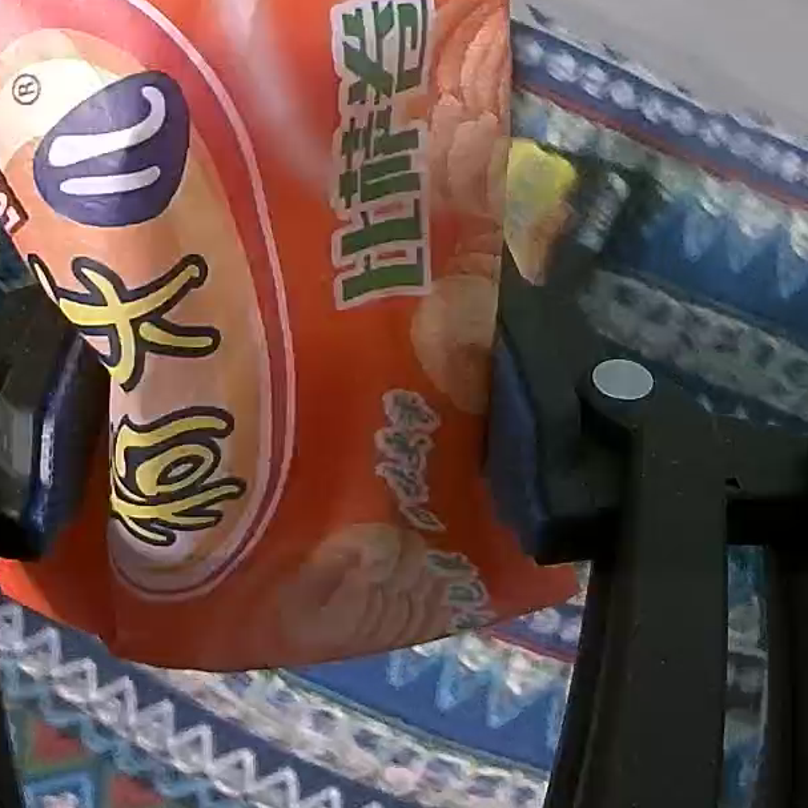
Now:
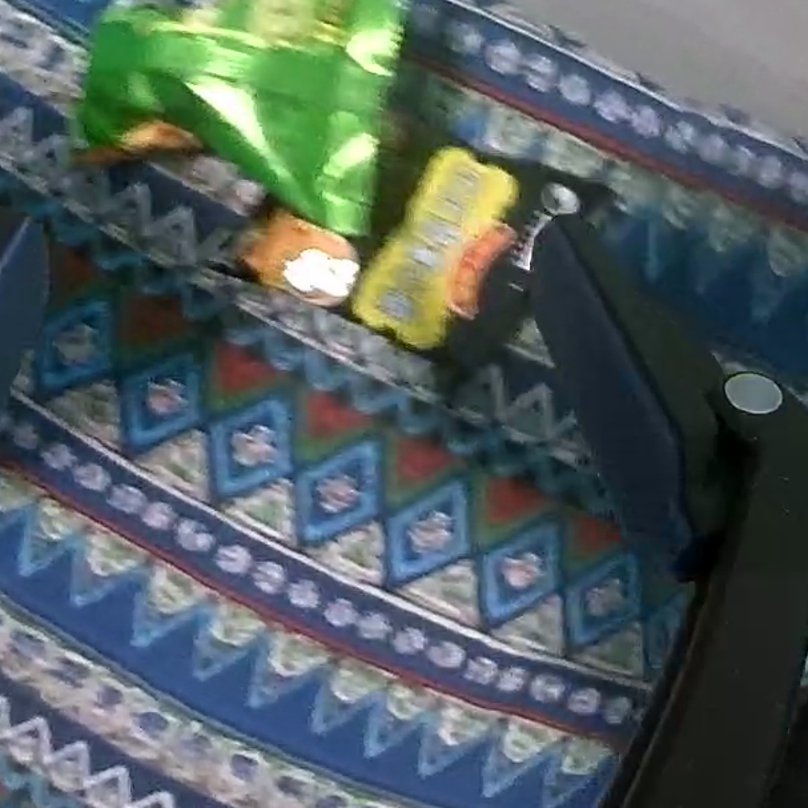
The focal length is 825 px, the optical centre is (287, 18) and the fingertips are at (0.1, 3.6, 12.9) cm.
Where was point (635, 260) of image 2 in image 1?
[676, 242]
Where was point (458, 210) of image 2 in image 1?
[528, 192]
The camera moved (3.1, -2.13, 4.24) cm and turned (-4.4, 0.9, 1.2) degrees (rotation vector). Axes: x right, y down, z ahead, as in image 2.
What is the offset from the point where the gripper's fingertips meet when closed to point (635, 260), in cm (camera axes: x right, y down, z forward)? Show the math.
Same point in image 1: (676, 242)
Lens distortion: noticeable, but triangulation still works here
With the camera's turn undone = (676, 242) rotated by (4.4, -0.9, -1.2) degrees = (658, 166)
Shift in y = 166 - 260 = -94 px
Pixels from centre = 166 - 18 = 148 px
Depth = (focal length * move down - pixels from centre * move ahead) / shift = (825 * (-2.13) - 148 * 4.24) / (-94) = (-1757.25 - 627.52) / (-94) = -2384.77 / (-94) = 25.4 cm
Right of the camera ≈ 11.9 cm
Down from the camera ≈ 8.2 cm
Offset = (right, down, depth) - fingertips = (11.9, 8.2, 25.4) - (0.1, 3.6, 12.9) = (11.8, 4.6, 12.5) cm
Between the fingers? no
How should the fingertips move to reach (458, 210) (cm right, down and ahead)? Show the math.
Same point in image 1: (528, 192)
Lens distortion: small
With the camera's turn undone = (528, 192) rotated by (4.4, -0.9, -1.2) degrees = (514, 121)
Shift in y = 121 - 210 = -89 px
Pixels from centre = 121 - 18 = 103 px
Depth = (focal length * move down - pixels from centre * move ahead) / shift = (825 * (-2.13) - 103 * 4.24) / (-89) = (-1757.25 - 436.72) / (-89) = -2193.97 / (-89) = 24.7 cm
Right of the camera ≈ 5.3 cm
Down from the camera ≈ 6.0 cm
Offset = (right, down, depth) - fingertips = (5.3, 6.0, 24.7) - (0.1, 3.6, 12.9) = (5.2, 2.4, 11.8) cm
Between the fingers? no
